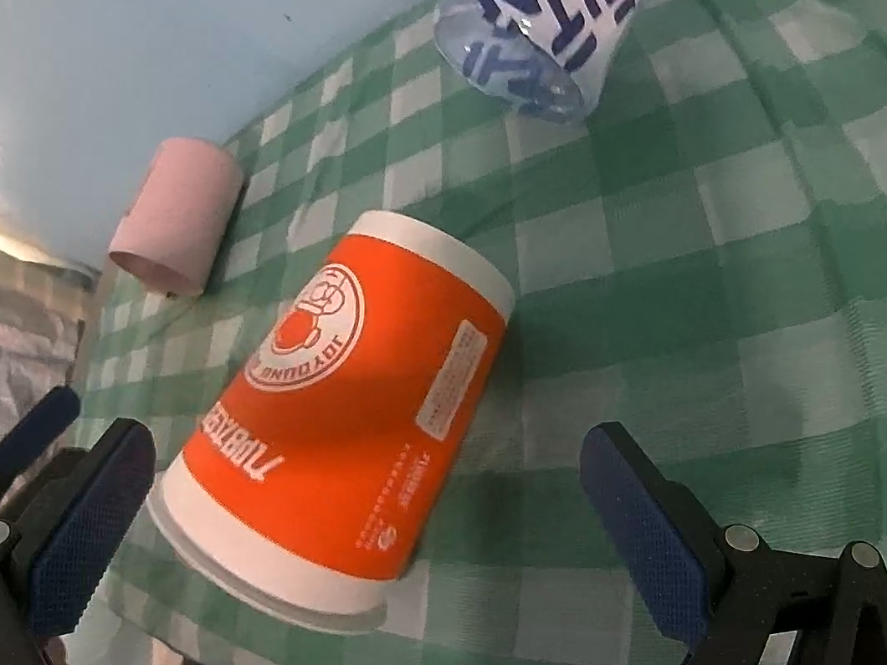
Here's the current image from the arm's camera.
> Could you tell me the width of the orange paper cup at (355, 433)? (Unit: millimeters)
~65 mm
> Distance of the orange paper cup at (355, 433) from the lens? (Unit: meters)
~0.125 m
